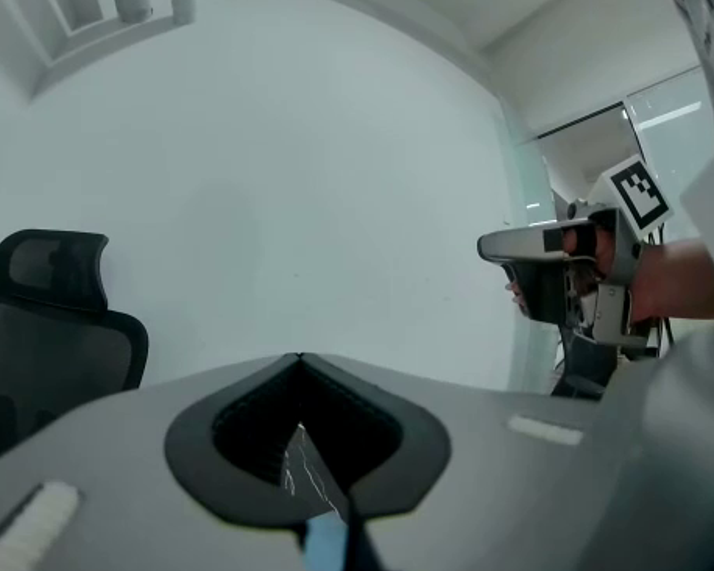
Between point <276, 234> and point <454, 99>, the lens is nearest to point <276, 234>.
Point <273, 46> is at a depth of 58.1 cm.
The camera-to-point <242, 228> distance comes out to 60.4 cm.
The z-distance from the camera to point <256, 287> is 63.8 cm.
